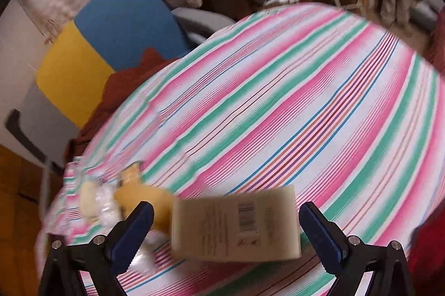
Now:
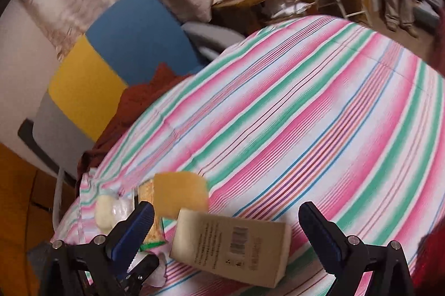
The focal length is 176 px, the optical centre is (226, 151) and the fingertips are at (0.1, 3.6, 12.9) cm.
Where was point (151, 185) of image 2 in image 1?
[135, 170]
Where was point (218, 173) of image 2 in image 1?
[203, 156]
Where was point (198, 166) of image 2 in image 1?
[183, 149]
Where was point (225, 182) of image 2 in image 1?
[210, 166]
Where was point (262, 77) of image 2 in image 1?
[251, 60]
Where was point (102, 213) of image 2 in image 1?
[87, 201]
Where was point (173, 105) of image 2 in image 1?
[159, 88]
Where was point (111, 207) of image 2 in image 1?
[96, 194]
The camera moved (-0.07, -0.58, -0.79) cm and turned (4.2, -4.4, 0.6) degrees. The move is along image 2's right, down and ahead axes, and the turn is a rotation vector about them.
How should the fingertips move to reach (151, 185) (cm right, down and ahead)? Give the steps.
Match in image 1: (135, 170)
Lens distortion: too large to triangulate
Depth by eye: about 23.7 cm
Right of the camera: about -10.9 cm
Down from the camera: about 5.0 cm
From the fingertips = (right, down, depth) - fingertips = (-10.9, 5.0, 23.7) - (0.1, 3.6, 12.9) = (-11.0, 1.4, 10.8) cm
Is that point where the fingertips would close? no
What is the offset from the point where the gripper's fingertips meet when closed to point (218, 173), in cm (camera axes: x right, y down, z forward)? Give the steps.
Match in image 1: (203, 156)
Lens distortion: small
Corrected for the turn = (203, 156) rotated by (-4.2, 4.4, -0.6) degrees = (217, 169)
Parallax in y = 169 - 173 = -4 px, too small to triangulate
Depth by eye: about 21.7 cm
Right of the camera = (x - centre x) * depth / focal length = (218 - 226) * 21.7 / 176 = -1.0 cm
Down from the camera = (y - centre y) * depth / focal length = (173 - 151) * 21.7 / 176 = 2.7 cm
From the fingertips = (right, down, depth) - fingertips = (-1.0, 2.7, 21.7) - (0.1, 3.6, 12.9) = (-1.1, -0.9, 8.8) cm
Is that point where the fingertips would close? no
